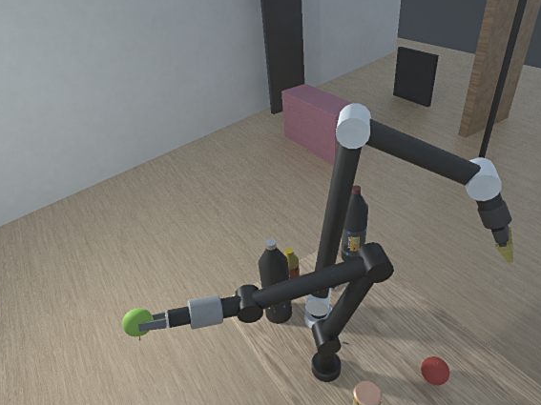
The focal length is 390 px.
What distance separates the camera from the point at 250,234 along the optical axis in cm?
257.9

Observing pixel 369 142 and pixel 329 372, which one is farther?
pixel 329 372

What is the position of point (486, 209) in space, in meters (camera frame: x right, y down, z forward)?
(0.498, 0.016, 0.899)

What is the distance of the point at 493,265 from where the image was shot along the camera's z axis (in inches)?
85.60

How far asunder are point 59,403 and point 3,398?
0.921ft

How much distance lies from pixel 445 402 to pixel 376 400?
0.775ft

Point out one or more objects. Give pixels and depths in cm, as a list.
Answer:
- bottle [273, 274]: 112.4 cm
- can [366, 404]: 90.2 cm

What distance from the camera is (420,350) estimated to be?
3.718ft

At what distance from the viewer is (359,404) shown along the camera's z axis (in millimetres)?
912

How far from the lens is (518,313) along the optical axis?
1905 millimetres

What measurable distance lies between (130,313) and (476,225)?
7.420ft

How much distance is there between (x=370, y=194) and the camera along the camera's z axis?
2.822 meters

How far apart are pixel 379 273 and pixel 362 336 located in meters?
0.412

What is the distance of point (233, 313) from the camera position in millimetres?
927

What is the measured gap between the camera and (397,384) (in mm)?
1057

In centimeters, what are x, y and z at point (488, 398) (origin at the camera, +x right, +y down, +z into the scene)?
(56.6, 51.1, 100.3)

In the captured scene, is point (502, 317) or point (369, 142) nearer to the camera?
point (369, 142)
